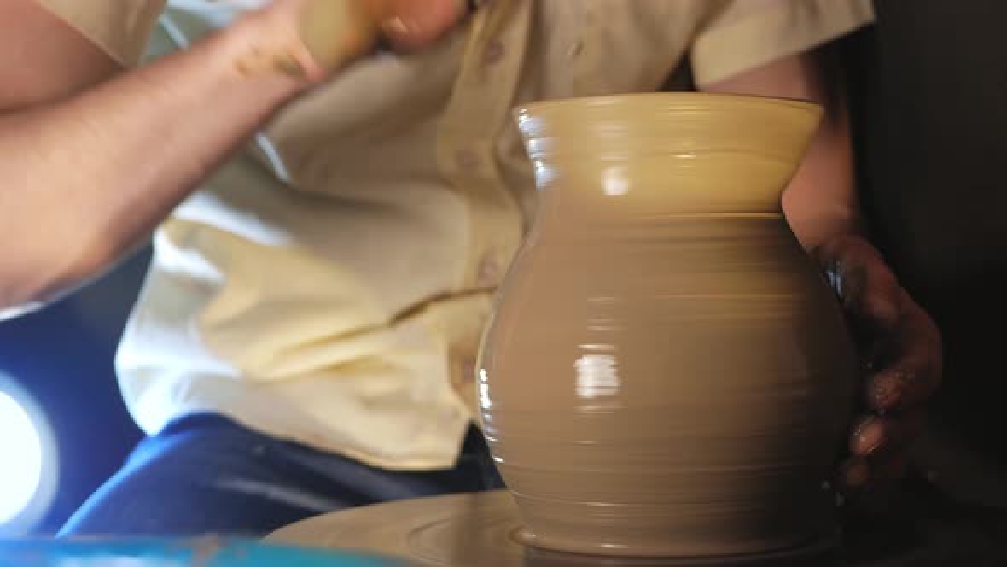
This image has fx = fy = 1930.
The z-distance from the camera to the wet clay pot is 110.9 centimeters.
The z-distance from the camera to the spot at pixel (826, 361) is 114.3 centimeters.
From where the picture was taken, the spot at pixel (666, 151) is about 113.7 centimeters away.
